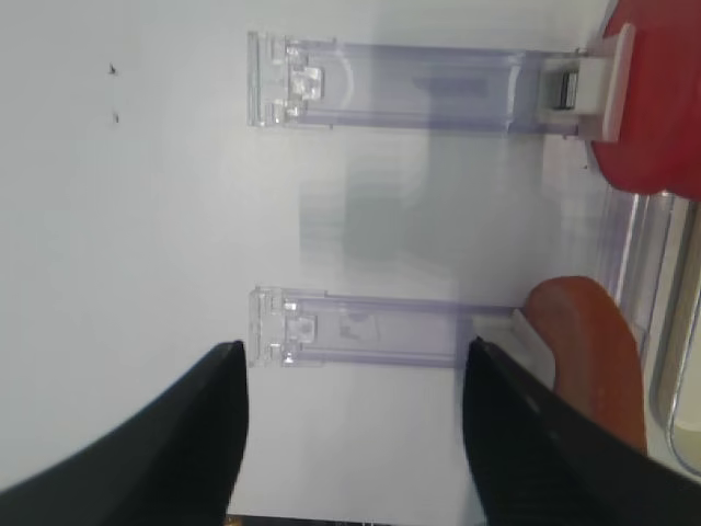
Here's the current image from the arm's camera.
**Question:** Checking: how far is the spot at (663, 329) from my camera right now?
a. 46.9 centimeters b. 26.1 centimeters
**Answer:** b

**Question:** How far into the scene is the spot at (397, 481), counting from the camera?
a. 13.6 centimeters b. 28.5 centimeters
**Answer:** b

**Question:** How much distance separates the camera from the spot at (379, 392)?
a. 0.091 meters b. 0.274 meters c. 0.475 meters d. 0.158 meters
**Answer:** b

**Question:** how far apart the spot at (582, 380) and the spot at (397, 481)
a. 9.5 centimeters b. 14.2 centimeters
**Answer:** b

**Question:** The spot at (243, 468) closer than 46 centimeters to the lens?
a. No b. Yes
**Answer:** b

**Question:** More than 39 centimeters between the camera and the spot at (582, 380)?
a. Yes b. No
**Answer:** b

